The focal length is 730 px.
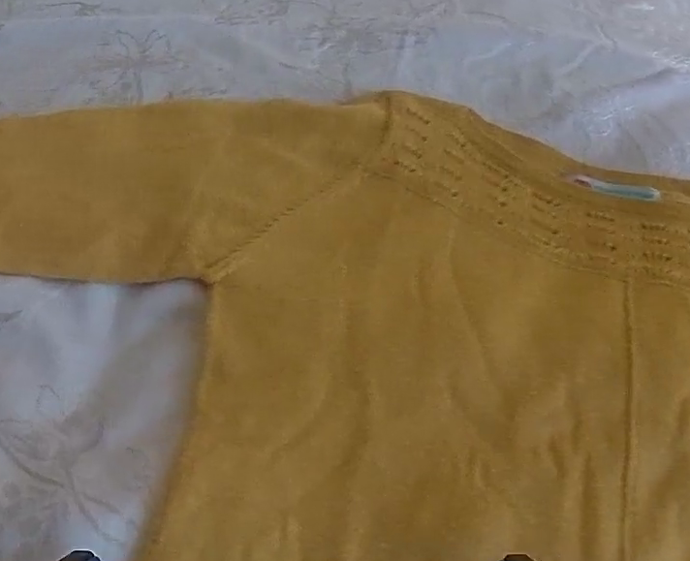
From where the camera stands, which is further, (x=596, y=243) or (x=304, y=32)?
(x=304, y=32)

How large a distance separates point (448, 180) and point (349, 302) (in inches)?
4.08

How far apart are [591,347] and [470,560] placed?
4.90 inches

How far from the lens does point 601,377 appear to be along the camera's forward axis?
12.79 inches

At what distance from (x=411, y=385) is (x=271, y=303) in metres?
0.08

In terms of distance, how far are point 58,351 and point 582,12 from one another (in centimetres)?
46.2

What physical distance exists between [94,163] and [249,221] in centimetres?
10.4

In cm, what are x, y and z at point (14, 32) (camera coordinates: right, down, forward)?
(-24.7, -20.0, 49.4)

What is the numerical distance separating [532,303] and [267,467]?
154 mm

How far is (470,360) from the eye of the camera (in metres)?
0.33

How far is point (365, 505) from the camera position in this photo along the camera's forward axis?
0.28m

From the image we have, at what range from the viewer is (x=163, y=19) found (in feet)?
1.63

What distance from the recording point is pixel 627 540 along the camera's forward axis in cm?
27.5

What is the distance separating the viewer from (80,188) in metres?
0.39

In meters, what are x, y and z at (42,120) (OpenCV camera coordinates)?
(-0.186, -0.106, 0.420)

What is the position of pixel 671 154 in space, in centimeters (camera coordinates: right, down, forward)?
(21.0, -8.7, 43.2)

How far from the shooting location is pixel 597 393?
31.9cm

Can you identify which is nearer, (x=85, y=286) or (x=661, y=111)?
(x=85, y=286)

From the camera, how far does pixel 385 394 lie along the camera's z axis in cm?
31.7

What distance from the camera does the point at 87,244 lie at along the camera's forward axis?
36.4 cm

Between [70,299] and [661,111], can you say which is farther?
[661,111]

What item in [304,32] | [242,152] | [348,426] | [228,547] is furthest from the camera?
[304,32]

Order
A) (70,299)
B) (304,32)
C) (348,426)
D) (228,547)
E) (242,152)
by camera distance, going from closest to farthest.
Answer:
(228,547), (348,426), (70,299), (242,152), (304,32)
